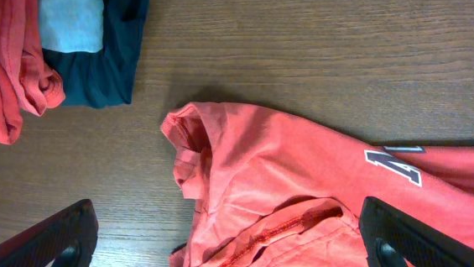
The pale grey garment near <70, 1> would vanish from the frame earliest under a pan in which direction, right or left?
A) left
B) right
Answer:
B) right
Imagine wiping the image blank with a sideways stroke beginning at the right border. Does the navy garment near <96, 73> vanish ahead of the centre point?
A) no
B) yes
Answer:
A) no
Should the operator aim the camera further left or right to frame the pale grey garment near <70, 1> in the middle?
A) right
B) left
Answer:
B) left
